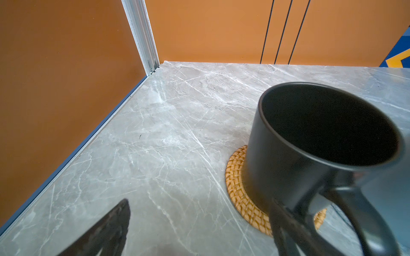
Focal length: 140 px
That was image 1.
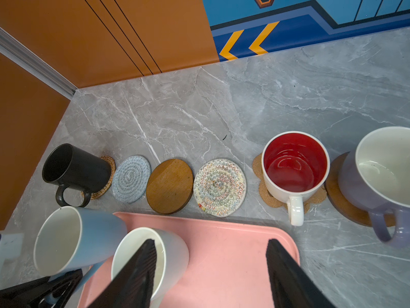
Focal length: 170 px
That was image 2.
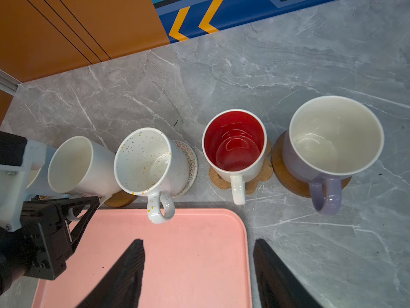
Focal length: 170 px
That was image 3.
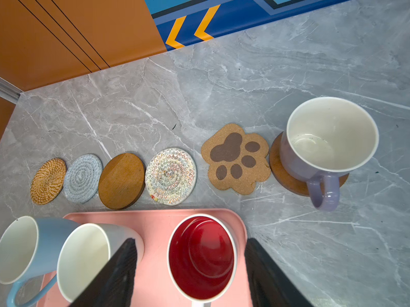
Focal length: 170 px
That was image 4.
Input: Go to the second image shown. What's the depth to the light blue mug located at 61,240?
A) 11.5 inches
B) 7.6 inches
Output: A
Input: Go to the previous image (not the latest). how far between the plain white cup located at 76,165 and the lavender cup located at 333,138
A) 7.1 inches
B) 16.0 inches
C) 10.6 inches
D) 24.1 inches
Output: B
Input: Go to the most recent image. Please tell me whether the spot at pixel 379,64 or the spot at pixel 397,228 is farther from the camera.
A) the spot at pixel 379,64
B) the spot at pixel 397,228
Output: A
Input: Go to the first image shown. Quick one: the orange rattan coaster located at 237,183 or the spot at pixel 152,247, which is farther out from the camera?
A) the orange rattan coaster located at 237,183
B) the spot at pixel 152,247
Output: A
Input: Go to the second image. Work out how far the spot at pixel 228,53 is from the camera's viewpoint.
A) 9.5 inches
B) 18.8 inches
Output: B
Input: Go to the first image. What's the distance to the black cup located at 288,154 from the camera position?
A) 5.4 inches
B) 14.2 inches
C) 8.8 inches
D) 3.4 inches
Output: D
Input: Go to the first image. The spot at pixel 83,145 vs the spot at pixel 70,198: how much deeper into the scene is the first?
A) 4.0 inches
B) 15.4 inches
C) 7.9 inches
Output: A
